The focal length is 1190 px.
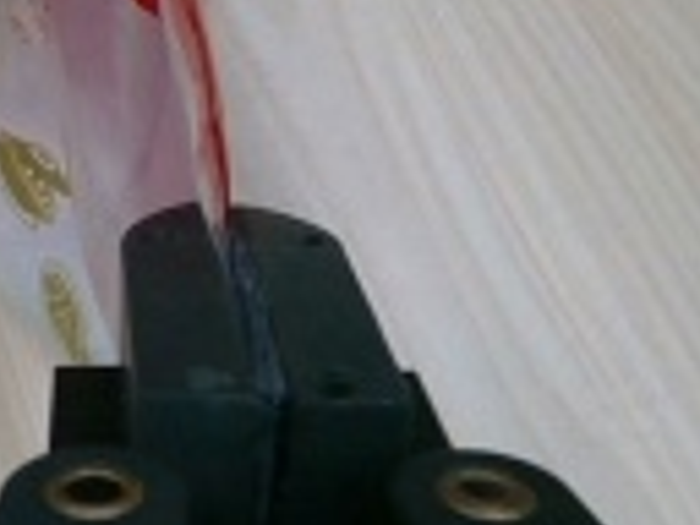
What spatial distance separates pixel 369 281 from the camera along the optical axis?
303 mm

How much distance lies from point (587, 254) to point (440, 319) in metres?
0.04

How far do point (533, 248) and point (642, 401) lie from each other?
1.78 inches

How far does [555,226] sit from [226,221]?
21.4 cm

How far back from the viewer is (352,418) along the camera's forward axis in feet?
0.27

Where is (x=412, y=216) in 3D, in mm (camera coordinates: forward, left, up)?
(313, -15, 12)

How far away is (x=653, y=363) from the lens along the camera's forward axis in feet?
1.03

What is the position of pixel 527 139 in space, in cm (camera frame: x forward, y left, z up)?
(33.0, -4.5, 3.3)

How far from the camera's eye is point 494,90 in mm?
334

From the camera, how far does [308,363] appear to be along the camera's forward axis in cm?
8.5

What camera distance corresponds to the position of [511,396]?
300mm

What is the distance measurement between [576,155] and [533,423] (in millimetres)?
77

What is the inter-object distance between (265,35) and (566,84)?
0.08m

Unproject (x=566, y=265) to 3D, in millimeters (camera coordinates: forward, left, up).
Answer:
(318, -53, 0)

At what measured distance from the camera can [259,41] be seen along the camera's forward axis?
0.32 meters

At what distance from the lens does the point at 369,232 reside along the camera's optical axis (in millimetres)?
308

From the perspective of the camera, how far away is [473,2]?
344 millimetres
